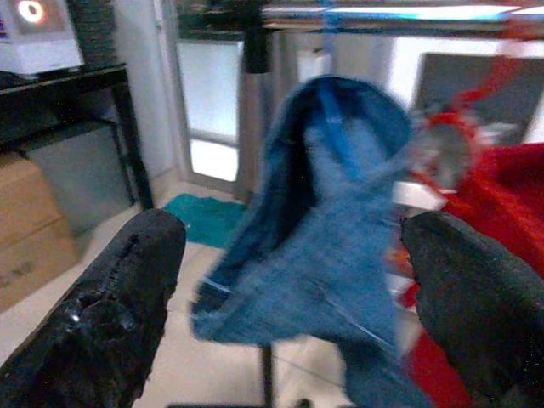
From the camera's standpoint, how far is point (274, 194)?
340 millimetres

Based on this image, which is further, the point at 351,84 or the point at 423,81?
the point at 423,81

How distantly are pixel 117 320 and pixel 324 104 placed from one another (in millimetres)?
272

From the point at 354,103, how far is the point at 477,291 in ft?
0.805

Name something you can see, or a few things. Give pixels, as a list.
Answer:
- garment (332, 221)

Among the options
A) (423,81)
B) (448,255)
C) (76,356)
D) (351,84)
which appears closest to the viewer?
(76,356)

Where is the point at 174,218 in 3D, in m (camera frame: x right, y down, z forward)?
(-0.030, 0.006, 0.104)

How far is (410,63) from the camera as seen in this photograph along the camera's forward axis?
76.0 centimetres

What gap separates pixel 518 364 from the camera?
63 millimetres

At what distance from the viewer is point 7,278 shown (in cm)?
108.3

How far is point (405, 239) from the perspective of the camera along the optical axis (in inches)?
4.18

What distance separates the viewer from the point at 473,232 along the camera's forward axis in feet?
0.268

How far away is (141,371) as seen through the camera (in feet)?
0.241

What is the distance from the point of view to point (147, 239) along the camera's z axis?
0.082 meters

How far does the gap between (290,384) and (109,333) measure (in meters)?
0.939

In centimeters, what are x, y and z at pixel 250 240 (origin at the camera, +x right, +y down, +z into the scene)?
(-2.2, 4.2, 34.7)

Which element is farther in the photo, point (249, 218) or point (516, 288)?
point (249, 218)

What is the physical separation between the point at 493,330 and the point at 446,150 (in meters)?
0.932
